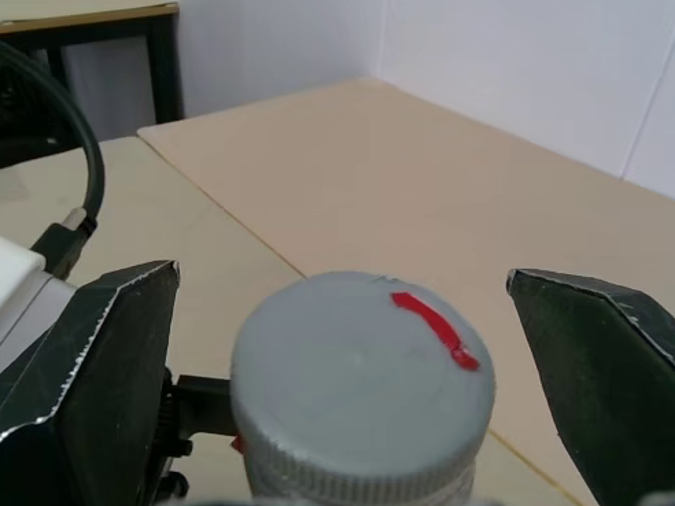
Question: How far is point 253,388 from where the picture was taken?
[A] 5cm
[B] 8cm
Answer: [B]

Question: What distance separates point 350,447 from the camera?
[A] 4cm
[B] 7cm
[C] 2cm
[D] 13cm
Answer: [B]

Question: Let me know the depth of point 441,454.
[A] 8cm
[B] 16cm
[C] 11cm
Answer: [A]

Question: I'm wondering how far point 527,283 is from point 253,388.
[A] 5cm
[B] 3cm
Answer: [A]

